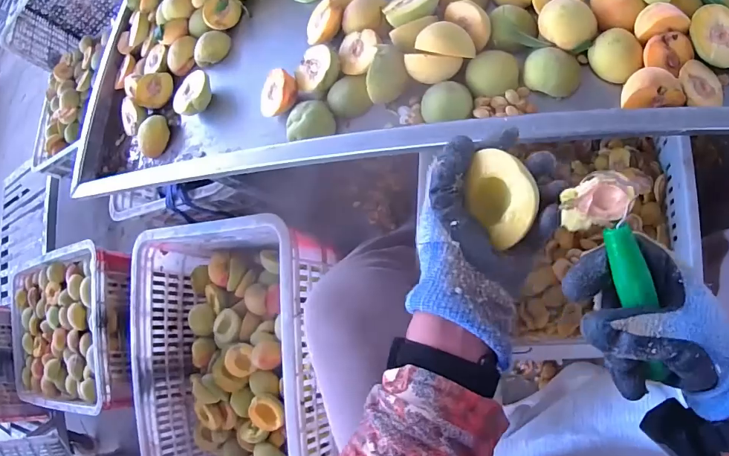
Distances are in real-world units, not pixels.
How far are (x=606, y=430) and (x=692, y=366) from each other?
0.23 meters

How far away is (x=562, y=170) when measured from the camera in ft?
2.07

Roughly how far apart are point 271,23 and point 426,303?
19.81 inches

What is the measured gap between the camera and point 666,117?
1.048 feet

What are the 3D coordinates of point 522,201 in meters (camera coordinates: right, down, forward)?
(0.101, -0.018, 0.282)

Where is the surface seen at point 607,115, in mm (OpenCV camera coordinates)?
(204, -98, 341)

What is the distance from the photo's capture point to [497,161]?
0.29m

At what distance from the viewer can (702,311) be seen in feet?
0.67

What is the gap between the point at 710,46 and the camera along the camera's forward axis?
32.4 cm

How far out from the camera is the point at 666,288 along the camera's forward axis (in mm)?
220

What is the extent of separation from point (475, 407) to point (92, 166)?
0.73 metres

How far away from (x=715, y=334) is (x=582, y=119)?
0.22 meters

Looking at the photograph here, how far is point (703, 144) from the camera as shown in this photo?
24.85 inches

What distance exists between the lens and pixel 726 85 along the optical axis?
1.109 feet

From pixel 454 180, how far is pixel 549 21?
0.747 ft

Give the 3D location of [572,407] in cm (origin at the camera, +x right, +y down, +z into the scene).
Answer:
(21.8, 19.5, 42.7)

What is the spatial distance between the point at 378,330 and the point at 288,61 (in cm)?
37.7

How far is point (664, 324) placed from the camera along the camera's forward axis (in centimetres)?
20.5
